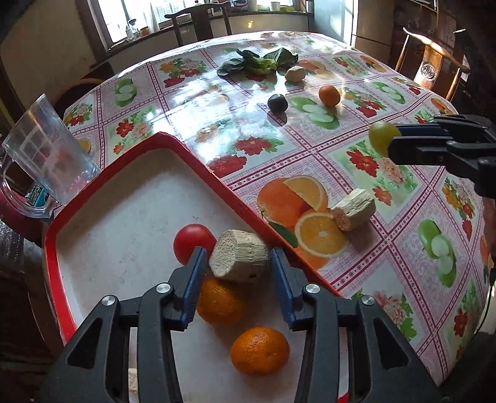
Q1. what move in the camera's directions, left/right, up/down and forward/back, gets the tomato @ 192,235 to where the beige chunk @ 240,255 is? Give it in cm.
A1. 3.3 to the right, 0.8 down, 2.0 back

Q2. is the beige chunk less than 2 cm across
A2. no

